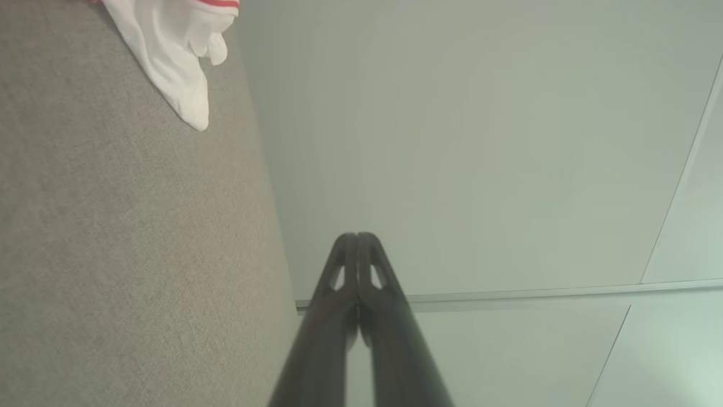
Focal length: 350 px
Out of point (298, 193) and point (101, 163), the one further from the camera is point (298, 193).
The estimated distance from point (298, 193) to point (101, 163) is 64 cm.
Looking through the camera, point (501, 400) is about 105 cm away.
